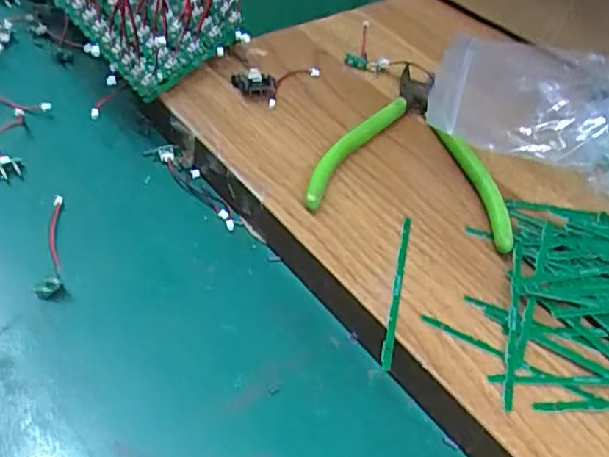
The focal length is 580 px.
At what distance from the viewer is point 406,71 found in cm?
37.9

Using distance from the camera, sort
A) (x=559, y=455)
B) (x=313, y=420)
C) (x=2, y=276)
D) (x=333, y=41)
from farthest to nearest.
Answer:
(x=333, y=41) → (x=2, y=276) → (x=313, y=420) → (x=559, y=455)

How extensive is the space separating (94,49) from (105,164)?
6.6cm

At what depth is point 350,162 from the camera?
318 mm

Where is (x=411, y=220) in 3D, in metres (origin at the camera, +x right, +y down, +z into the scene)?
(0.054, -0.004, 0.296)

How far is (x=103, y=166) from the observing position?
332 millimetres

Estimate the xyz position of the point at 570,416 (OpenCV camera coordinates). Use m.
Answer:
(0.108, 0.077, 0.237)

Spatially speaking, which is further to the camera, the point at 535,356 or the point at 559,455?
the point at 535,356

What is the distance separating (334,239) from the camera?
0.284 metres

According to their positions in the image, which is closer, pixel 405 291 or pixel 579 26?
pixel 405 291

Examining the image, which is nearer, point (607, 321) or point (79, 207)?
point (607, 321)

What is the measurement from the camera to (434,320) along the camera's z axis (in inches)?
10.09

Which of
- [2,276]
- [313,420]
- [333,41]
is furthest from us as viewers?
[333,41]

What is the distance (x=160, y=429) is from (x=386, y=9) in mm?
314

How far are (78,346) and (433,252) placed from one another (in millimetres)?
173

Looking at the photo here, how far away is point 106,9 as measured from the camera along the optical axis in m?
0.331

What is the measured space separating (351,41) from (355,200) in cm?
15.5

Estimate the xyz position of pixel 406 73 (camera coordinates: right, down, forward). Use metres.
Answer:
(0.066, -0.100, 0.379)

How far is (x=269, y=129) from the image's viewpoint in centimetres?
33.0

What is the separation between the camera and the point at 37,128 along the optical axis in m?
0.348

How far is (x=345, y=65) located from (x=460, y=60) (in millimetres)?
71

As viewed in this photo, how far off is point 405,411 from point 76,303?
160mm

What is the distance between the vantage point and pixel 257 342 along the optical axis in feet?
0.884
